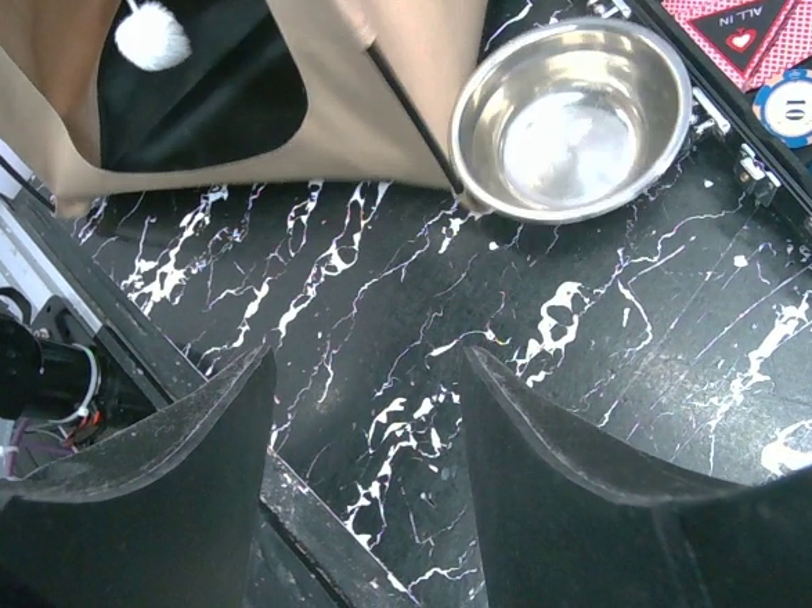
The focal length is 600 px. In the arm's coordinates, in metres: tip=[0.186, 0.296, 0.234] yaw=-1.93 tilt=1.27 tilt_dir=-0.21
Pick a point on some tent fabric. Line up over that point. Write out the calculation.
Tent fabric: pixel (20, 69)
Where the gripper would land: (543, 448)
Offset right in the picture: about -0.306 m
Offset up in the picture: about 0.258 m
Picture right, in the arm's axes = (cos(yaw), sin(yaw)) = (cos(-1.93), sin(-1.93)) = (-0.352, -0.936)
Picture up, in the arm's axes = (-sin(yaw), cos(yaw)) = (0.936, -0.352)
Move = offset right * picture right + offset up * picture up = -0.306 * (-0.352, -0.936) + 0.258 * (0.936, -0.352) = (0.349, 0.196) m
New position = tip + move = (0.186, 0.296) + (0.349, 0.196) = (0.535, 0.492) m
Length of the move = sqrt(0.349^2 + 0.196^2) = 0.400 m
Lined up already (within 0.02 m)? 0.400 >= 0.02, so no
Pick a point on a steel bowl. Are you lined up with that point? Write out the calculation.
Steel bowl: pixel (573, 102)
Where the gripper would land: (543, 448)
Offset right in the picture: about 0.043 m
Offset up in the picture: about 0.208 m
Picture right, in the arm's axes = (cos(yaw), sin(yaw)) = (cos(-1.93), sin(-1.93)) = (-0.352, -0.936)
Picture up, in the arm's axes = (-sin(yaw), cos(yaw)) = (0.936, -0.352)
Move = offset right * picture right + offset up * picture up = 0.043 * (-0.352, -0.936) + 0.208 * (0.936, -0.352) = (0.180, -0.113) m
New position = tip + move = (0.186, 0.296) + (0.180, -0.113) = (0.366, 0.183) m
Length of the move = sqrt(0.180^2 + (-0.113)^2) = 0.213 m
Lined up (within 0.02 m)? 0.213 >= 0.02, so no
